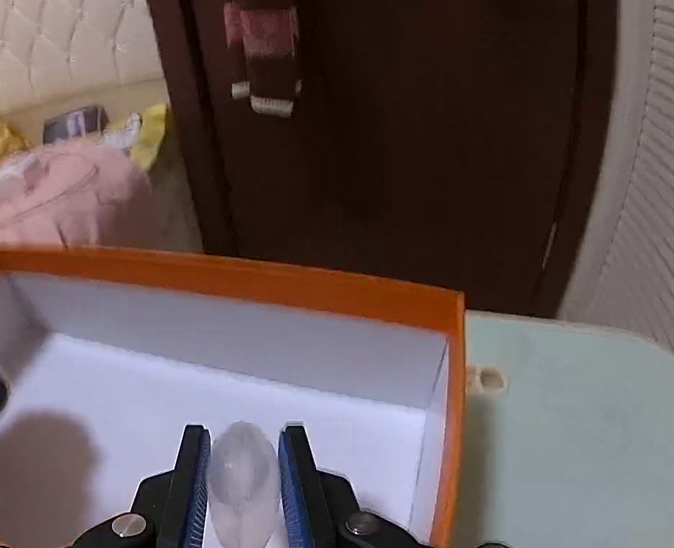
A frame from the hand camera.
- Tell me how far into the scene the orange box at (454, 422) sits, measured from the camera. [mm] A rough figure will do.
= 122
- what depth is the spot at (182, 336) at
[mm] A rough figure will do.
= 199
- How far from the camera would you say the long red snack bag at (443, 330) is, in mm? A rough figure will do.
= not found
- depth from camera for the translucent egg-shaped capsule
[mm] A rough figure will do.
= 96
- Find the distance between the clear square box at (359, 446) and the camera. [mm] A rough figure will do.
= no clear square box in view
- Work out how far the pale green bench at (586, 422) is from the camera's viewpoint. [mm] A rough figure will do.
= 189
